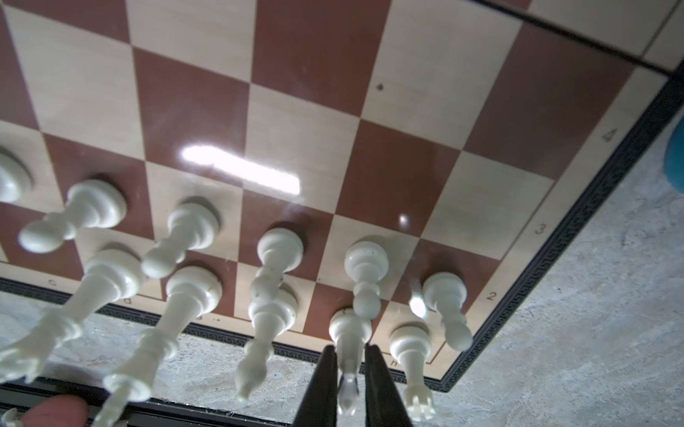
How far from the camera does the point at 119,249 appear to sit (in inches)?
4.10

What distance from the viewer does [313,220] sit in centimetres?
9.1

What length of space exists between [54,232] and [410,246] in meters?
0.11

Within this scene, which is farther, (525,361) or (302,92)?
(525,361)

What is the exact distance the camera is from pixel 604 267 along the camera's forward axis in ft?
0.37

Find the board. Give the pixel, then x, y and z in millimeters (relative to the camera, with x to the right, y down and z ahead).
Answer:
[575,181], at (71, -9, 78)

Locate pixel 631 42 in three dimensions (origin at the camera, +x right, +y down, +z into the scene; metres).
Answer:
(0.070, -0.039, 0.060)

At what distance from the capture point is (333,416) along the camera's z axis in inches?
2.69

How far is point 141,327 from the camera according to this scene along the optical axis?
0.496ft

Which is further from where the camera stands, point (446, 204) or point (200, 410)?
point (200, 410)

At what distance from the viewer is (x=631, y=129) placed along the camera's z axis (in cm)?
6.9

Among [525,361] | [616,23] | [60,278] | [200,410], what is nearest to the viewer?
[616,23]

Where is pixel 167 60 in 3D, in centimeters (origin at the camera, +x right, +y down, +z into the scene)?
(-4.6, -3.8, 7.0)

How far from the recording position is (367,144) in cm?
7.7

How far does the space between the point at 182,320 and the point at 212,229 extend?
0.107ft

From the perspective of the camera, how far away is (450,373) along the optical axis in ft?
0.42

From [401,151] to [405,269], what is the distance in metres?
0.04
